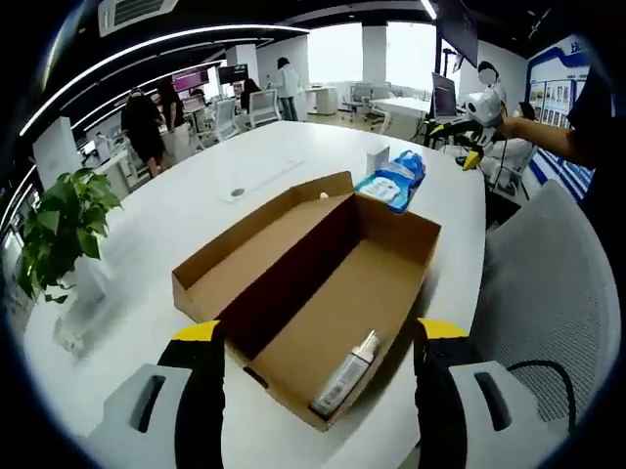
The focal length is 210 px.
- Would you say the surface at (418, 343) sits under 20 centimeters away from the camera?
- yes
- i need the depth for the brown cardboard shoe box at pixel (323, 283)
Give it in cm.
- Close to 31.0 centimeters.
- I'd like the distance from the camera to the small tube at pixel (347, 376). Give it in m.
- I'd say 0.185 meters.
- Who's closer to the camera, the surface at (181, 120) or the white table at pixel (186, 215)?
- I'd say the white table at pixel (186, 215).
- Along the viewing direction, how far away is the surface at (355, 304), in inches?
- It's roughly 11.0 inches from the lens.
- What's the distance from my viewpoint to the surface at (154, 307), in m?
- It's roughly 0.269 meters from the lens.
